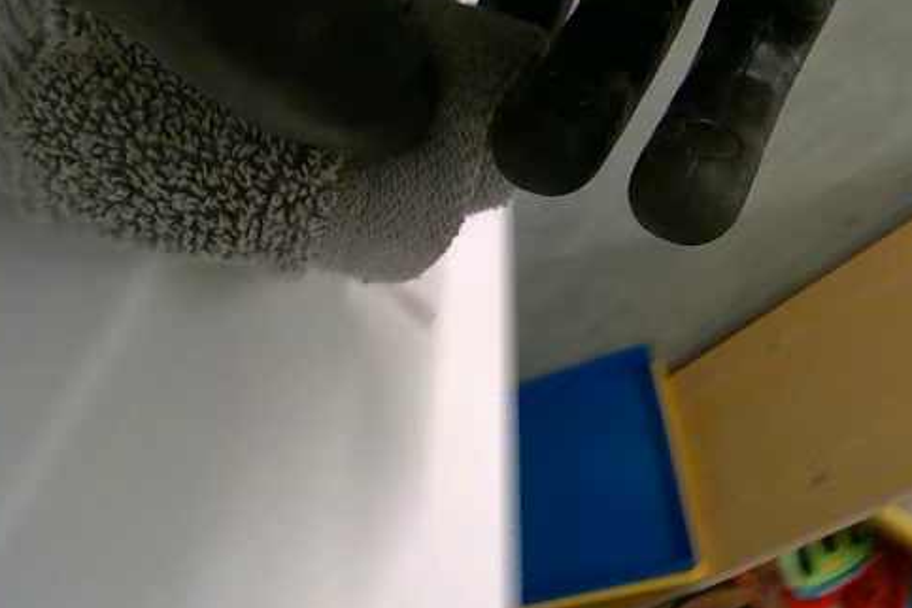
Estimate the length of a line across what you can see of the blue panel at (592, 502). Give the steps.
True size ≈ 29.3 cm
Edges: (564, 370), (611, 588)
Apparent size = √((611 - 564)² + (588 - 370)²) = 223 px
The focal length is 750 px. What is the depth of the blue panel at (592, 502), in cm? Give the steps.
Distance = focal length · true size / apparent size = 750 · 29.3 / 223 = 98.5 cm
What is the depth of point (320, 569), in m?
0.208
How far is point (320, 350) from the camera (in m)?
0.242
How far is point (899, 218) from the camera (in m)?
0.848
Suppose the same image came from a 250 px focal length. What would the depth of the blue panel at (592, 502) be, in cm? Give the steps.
Distance = focal length · true size / apparent size = 250 · 29.3 / 223 = 32.8 cm
